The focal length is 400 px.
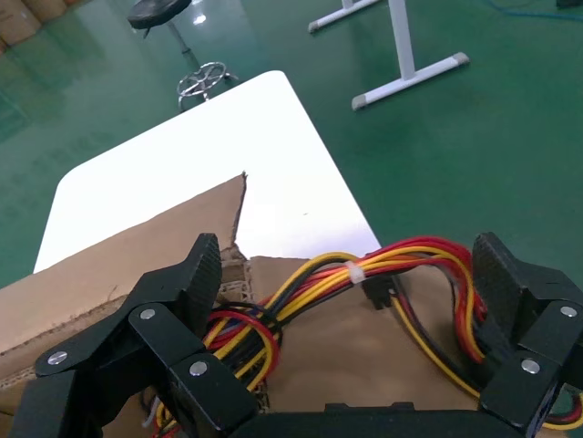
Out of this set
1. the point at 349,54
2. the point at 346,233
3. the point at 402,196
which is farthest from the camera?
the point at 349,54

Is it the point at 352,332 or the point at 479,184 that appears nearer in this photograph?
the point at 352,332

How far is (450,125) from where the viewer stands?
4.987 feet

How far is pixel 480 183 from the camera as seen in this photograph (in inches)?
51.22

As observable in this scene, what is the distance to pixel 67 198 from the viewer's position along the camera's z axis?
0.883m

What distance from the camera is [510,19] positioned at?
1.819m

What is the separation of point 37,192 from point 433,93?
2.368 meters

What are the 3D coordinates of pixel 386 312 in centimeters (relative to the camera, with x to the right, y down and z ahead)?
(4.3, 4.2, 17.7)

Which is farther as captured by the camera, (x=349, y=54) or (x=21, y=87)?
(x=21, y=87)

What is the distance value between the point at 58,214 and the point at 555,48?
188.5 cm

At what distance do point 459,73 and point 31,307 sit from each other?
184.2 centimetres

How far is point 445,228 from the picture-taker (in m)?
1.250

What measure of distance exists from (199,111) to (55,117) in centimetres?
285.4

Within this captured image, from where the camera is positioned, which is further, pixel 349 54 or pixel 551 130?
pixel 349 54

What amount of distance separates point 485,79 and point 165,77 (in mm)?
2236

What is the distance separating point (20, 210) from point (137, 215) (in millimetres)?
2174

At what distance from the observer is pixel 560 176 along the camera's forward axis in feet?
3.962

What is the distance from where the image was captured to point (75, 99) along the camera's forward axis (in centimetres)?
329.1

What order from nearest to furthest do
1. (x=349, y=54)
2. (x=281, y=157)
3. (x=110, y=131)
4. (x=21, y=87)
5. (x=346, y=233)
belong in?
1. (x=346, y=233)
2. (x=281, y=157)
3. (x=349, y=54)
4. (x=110, y=131)
5. (x=21, y=87)

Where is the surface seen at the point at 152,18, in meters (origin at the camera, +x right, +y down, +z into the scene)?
(-0.598, -0.867, 1.767)

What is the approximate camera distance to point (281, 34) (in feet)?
8.417

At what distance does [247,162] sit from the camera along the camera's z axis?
2.378 ft

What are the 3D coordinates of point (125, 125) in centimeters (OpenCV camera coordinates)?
(-109.4, -61.7, 270.8)
